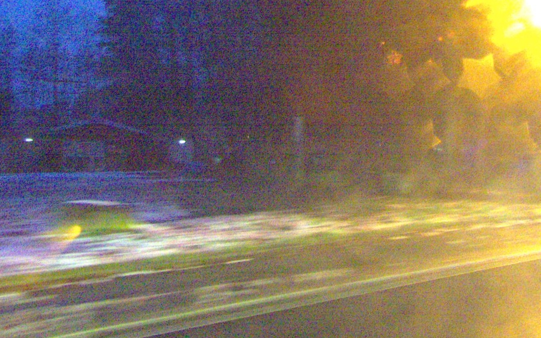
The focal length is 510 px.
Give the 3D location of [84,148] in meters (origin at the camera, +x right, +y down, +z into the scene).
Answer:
(-13.33, -1.43, 36.45)

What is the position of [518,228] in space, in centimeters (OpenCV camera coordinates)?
(395, 91, 834)

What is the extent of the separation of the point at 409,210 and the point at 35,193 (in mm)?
10066

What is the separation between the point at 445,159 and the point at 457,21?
3883mm

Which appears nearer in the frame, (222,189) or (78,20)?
(222,189)

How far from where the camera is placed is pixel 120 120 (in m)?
39.1

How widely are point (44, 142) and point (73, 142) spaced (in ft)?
6.34

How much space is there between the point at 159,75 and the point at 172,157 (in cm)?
822

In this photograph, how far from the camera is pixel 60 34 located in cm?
4693

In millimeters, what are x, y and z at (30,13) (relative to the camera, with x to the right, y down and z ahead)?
(-22007, -13660, 45714)

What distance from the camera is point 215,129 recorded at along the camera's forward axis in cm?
6002

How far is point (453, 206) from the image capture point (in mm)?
9683

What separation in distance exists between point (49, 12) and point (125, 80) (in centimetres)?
945

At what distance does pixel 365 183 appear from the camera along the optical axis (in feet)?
56.6

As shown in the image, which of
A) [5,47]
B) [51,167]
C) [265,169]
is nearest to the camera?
[265,169]

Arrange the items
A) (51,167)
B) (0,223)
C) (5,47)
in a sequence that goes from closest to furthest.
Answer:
(0,223), (51,167), (5,47)

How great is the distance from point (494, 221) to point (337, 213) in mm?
2636

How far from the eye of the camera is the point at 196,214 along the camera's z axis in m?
9.84

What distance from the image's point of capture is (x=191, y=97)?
46.9m

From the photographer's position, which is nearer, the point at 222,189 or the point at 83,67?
the point at 222,189

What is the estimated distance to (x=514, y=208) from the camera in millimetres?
9904

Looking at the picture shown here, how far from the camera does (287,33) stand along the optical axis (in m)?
15.3

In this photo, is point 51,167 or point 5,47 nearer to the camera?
point 51,167
